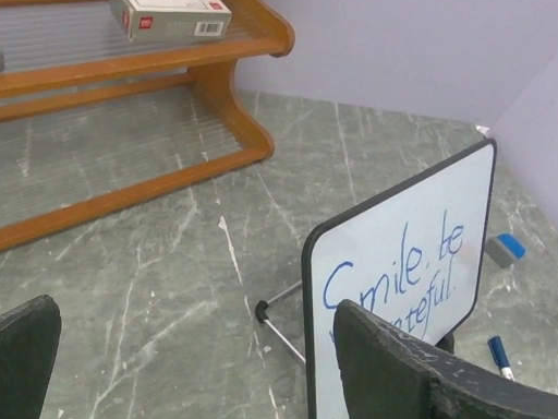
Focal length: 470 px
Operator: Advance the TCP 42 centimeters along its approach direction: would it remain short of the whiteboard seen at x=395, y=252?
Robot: No.
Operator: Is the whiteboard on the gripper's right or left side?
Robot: right
